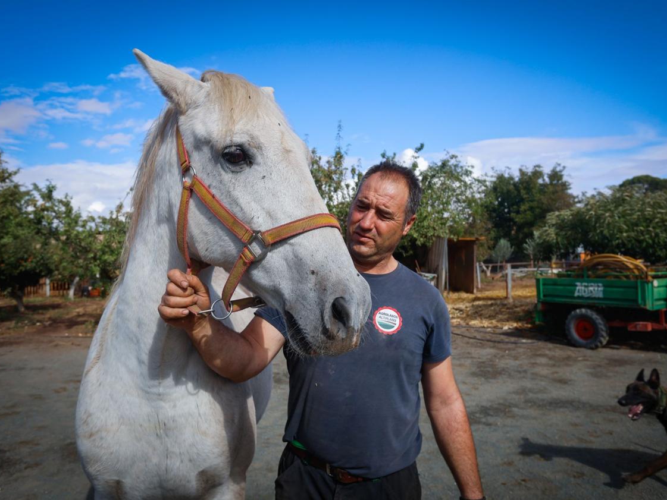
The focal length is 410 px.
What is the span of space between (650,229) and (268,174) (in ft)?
41.9

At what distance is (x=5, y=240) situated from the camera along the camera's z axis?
11.7 meters

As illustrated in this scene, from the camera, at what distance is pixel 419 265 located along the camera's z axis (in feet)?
60.0

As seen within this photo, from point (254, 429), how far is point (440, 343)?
0.97 metres

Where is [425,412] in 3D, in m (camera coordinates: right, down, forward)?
(1.21, 2.16, 5.41)

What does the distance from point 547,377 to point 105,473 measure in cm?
682

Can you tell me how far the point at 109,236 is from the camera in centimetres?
1082

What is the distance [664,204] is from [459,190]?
51.2 ft

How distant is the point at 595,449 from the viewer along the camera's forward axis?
4.26 metres

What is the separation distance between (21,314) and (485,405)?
16240 millimetres

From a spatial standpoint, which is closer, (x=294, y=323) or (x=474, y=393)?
(x=294, y=323)

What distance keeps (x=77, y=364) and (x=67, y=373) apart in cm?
68

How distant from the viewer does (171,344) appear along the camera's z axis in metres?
1.58

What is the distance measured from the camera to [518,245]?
131 ft

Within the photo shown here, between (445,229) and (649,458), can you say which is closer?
(649,458)

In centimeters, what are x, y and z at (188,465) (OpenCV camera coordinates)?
(-57, 86, 162)

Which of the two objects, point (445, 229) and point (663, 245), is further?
point (445, 229)

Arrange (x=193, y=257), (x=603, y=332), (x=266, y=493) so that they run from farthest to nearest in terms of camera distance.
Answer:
(x=603, y=332), (x=266, y=493), (x=193, y=257)

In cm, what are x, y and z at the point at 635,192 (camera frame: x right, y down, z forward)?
(925, -175, 1255)

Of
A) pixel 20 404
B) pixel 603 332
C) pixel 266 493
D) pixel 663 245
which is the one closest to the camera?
pixel 266 493

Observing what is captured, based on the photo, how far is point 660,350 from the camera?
8.11m

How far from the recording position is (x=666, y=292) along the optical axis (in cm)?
795

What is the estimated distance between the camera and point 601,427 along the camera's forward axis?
479 centimetres
